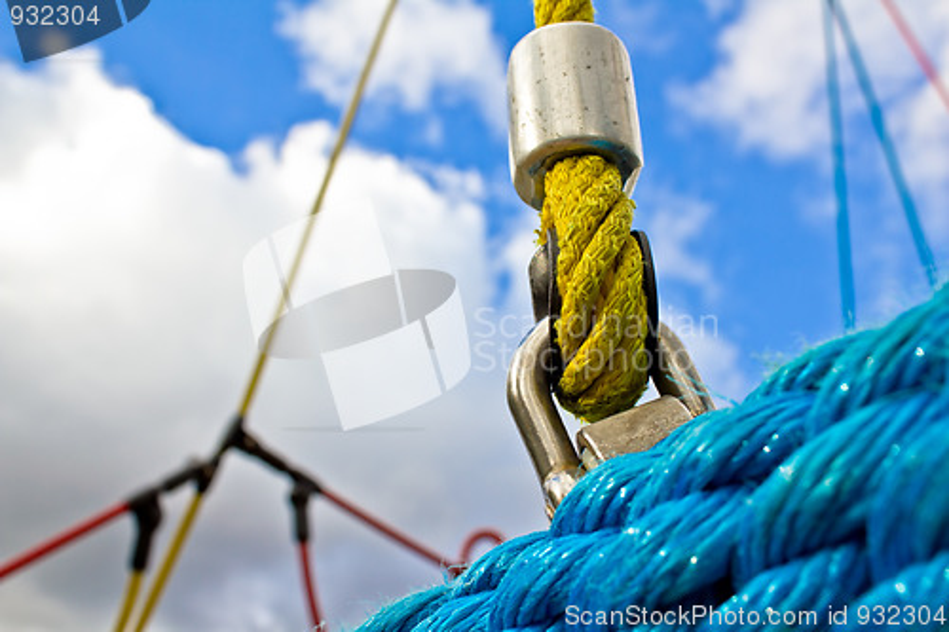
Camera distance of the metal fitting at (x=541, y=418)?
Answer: 37.4 centimetres
